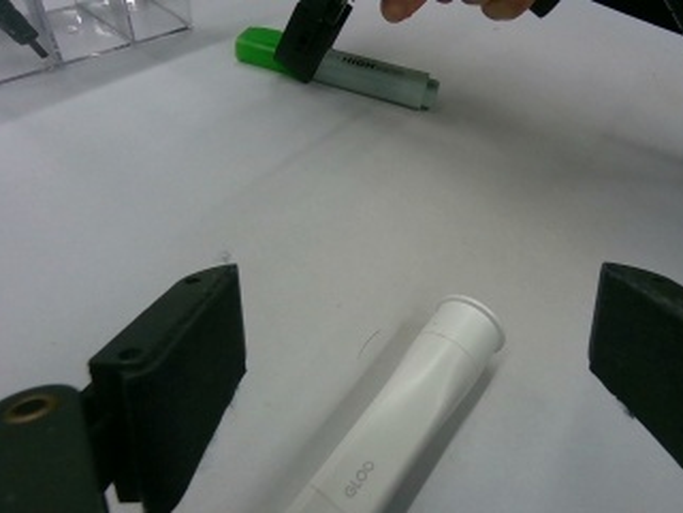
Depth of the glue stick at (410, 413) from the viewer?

About 13.2 centimetres

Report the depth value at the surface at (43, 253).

About 18.0 centimetres

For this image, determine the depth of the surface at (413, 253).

About 20.0 centimetres

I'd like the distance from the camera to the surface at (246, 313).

About 17.3 centimetres

